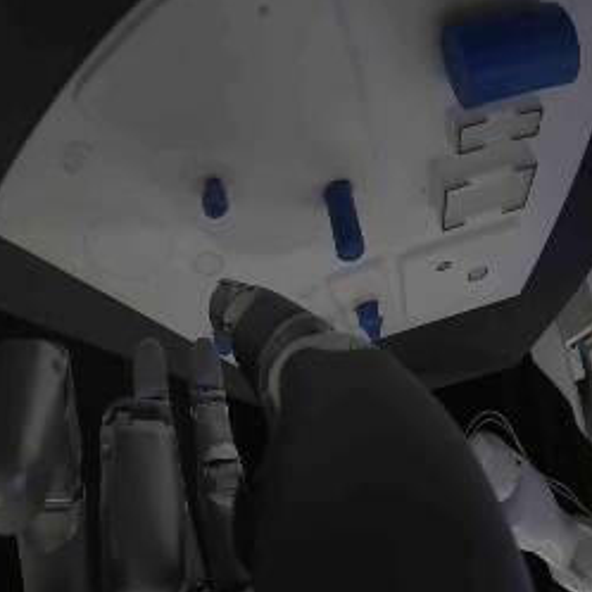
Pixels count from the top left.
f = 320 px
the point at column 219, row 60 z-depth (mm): 120
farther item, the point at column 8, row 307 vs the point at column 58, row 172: point at column 8, row 307
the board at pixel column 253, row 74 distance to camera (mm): 129
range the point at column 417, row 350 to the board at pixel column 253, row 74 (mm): 453
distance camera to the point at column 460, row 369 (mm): 650
